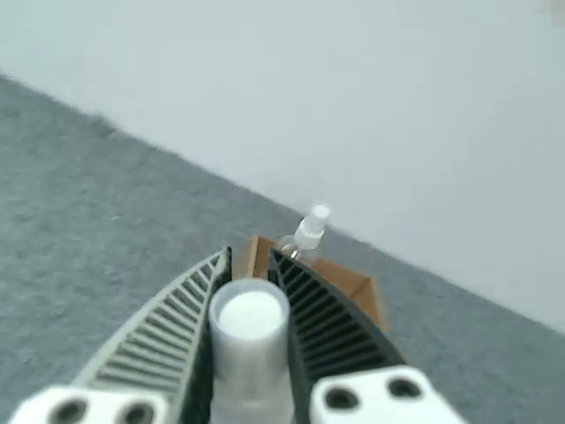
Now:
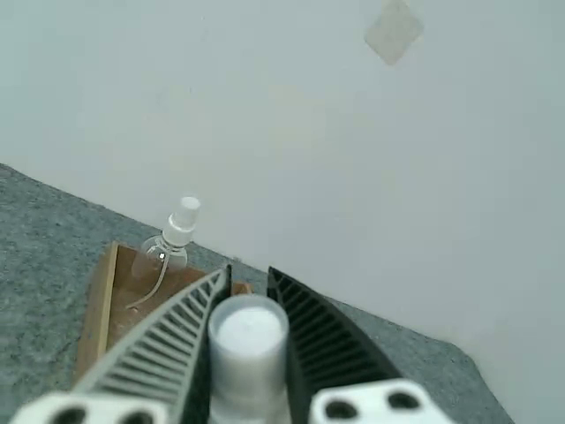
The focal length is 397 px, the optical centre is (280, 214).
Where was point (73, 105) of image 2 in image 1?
[228, 102]
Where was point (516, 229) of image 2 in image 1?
out of view
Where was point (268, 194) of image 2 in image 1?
[403, 188]
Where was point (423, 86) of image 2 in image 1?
out of view
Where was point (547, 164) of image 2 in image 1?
out of view
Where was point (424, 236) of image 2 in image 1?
out of view
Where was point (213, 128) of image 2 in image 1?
[351, 122]
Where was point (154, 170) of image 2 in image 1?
[293, 161]
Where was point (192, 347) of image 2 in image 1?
on the gripper
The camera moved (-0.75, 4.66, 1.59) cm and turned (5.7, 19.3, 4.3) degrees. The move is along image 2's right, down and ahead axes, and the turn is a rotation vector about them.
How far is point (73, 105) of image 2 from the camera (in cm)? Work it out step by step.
Same point in image 1: (228, 102)
Lens distortion: small
Without the rotation = (228, 102) rotated by (-5.7, -19.3, -4.3) degrees = (75, 144)
Disparity in y = 144 - 105 = 39 px
Pixels from centre = 144 - 214 = -70 px
Depth = (focal length · move down - pixels from centre · move ahead) / disparity = (397 · 4.66 - (-70) · 1.59) / 39 = (1850.02 - (-111.3)) / 39 = 1961.32 / 39 = 50.3 cm
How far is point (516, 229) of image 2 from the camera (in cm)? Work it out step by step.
Same point in image 1: out of view, so can't triangulate
Depth by eye ≈ 68.8 cm
